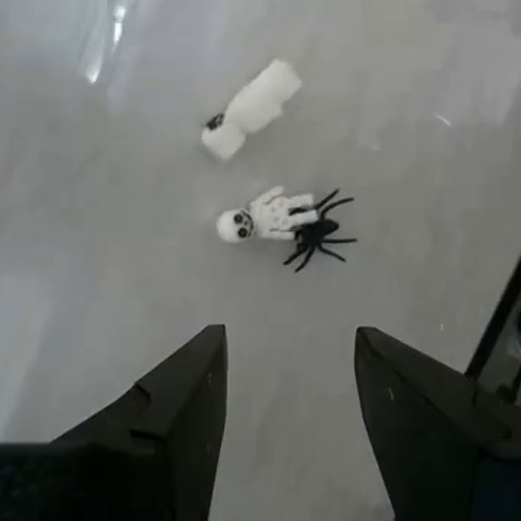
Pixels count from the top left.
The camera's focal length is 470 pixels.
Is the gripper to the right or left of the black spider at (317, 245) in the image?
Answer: left
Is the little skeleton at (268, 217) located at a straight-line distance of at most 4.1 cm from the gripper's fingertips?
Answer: no
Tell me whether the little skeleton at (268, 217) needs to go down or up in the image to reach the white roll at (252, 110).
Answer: up
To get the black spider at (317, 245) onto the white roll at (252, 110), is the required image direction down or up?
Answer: up
